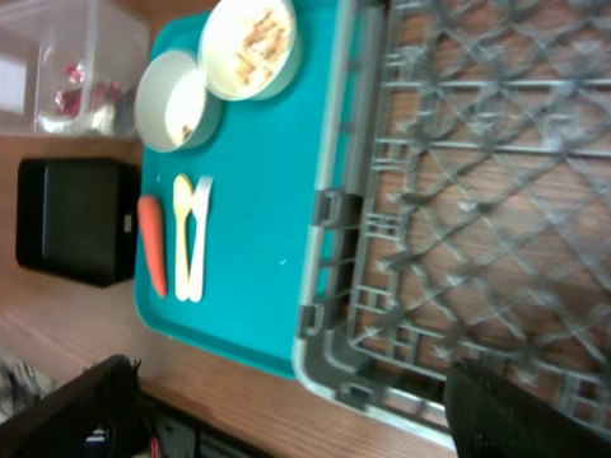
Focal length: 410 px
Input: What's the camera depth reading for the point at <530, 426>? Tell me briefly.
Output: Maybe 0.065 metres.
Input: distance from camera to the point at <141, 377>? Answer in a sentence.
Output: That's 0.589 metres.
Input: Less than 0.2 metres between the lens and the point at <509, 116>? True or false?
Output: False.
Input: Depth to the point at <108, 197>, please. Answer in a sentence.
Output: It's about 0.619 metres away.
Input: Which is closer: the point at <242, 59>, the point at <477, 87>? Tell me briefly.
Output: Looks like the point at <477, 87>.
